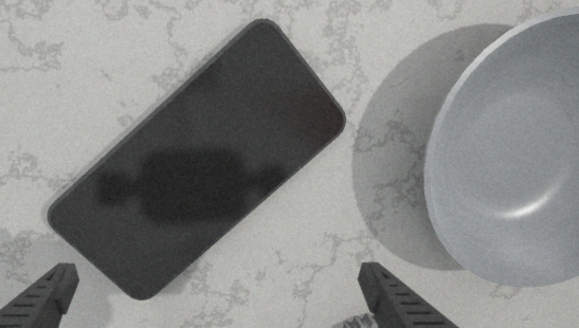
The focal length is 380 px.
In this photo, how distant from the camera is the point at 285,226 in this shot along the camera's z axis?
203 mm

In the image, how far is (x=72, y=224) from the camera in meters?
0.16

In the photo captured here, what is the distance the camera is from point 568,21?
19.0 cm

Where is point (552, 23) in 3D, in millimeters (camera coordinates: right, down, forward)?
(112, -62, 188)

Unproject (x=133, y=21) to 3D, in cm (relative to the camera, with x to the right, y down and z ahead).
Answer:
(-7.1, -6.4, 16.0)

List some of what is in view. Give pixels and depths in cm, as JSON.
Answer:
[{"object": "bowl", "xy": [554, 147], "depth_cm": 23.0}, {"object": "phone", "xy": [199, 162], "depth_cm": 17.4}]

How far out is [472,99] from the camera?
0.686ft

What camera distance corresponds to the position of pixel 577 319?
27.1 centimetres

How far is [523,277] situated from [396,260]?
5.9cm

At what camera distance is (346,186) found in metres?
0.21

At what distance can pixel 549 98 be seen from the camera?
22.2 centimetres

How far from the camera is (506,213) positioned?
23.2 cm
